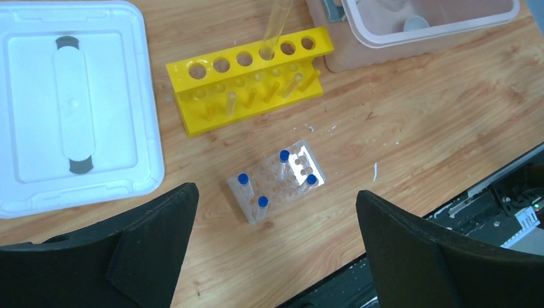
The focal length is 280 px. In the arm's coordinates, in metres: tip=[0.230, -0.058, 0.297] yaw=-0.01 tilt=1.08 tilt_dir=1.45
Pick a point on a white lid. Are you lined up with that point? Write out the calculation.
White lid: pixel (82, 154)
Going straight down, the gripper lands at: (240, 203)
Error right in the picture ≈ -0.223 m
Error up in the picture ≈ 0.061 m
Picture right, in the arm's axes = (cos(yaw), sin(yaw)) = (cos(-0.01), sin(-0.01)) = (1.000, -0.010)
Picture up, in the arm's axes = (-sin(yaw), cos(yaw)) = (0.010, 1.000)
Move = error right * picture right + error up * picture up = -0.223 * (1.000, -0.010) + 0.061 * (0.010, 1.000) = (-0.222, 0.063) m
Target = tip + move = (0.230, -0.058) + (-0.222, 0.063) = (0.008, 0.005) m
Length of the move = sqrt((-0.222)^2 + 0.063^2) = 0.231 m
Lined up (within 0.02 m)? 0.231 >= 0.02, so no
